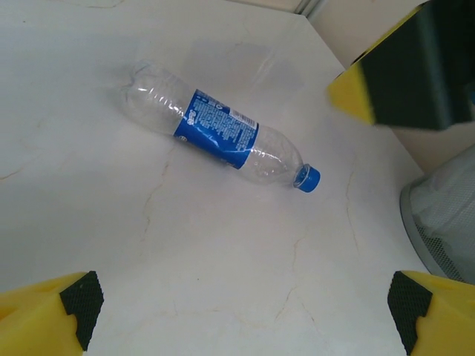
**Can you confirm the bin seen at x=445, y=211 lies to the right of the end effector? Return JSON.**
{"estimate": true}

**How far does the hand have to reach forward to get level with the bin seen at x=445, y=211 in cm? Return JSON.**
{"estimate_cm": 28.8}

